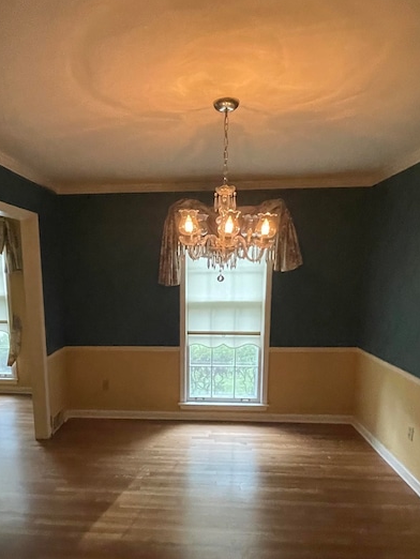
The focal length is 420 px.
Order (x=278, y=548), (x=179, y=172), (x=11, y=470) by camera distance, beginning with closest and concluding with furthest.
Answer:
(x=278, y=548) < (x=11, y=470) < (x=179, y=172)

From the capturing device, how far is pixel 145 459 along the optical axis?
353cm

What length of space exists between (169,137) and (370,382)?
2.99 meters

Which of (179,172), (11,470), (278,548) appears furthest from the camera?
(179,172)

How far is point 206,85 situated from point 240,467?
9.39ft

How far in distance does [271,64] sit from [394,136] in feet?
4.90

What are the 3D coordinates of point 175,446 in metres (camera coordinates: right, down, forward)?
(-0.34, 1.64, 3.88)

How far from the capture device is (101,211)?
15.2 ft

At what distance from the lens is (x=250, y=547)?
2.38 meters

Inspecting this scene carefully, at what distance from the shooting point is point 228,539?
8.06 feet

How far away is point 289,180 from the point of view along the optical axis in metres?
4.59

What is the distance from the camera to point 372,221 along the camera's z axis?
176 inches

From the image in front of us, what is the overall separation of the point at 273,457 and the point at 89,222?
3098 mm

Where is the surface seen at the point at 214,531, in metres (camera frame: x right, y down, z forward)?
(0.04, 1.66, 2.53)

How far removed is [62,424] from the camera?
14.2ft

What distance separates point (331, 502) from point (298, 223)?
278 cm

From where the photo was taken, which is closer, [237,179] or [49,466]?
[49,466]

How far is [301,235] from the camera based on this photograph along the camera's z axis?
4.64 m

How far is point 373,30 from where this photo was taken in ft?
5.93

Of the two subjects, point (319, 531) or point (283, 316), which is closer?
point (319, 531)

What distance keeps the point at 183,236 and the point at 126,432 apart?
2.48m

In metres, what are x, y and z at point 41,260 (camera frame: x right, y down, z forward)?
(-1.64, -0.17, 3.97)
